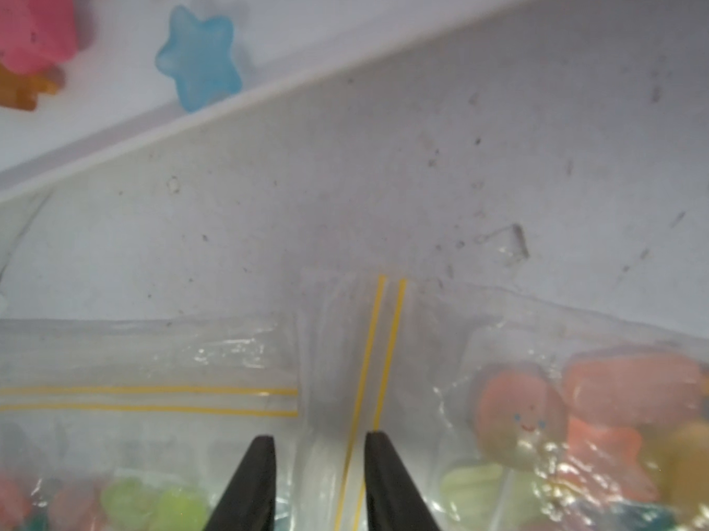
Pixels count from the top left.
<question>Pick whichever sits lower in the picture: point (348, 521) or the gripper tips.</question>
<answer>In the picture, point (348, 521) appears lower than the gripper tips.</answer>
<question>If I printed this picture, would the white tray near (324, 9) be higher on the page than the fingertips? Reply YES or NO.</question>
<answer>YES.</answer>
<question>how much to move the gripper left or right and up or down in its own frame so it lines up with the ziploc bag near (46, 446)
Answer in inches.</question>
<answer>Go 3.7 in to the left and 0.8 in down.</answer>
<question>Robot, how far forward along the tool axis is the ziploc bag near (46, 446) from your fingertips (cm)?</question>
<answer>Looks like 1.7 cm.</answer>
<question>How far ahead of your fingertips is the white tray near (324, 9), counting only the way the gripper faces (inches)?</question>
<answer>Close to 1.3 in.</answer>
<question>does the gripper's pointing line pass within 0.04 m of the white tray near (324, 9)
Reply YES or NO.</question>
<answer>NO</answer>
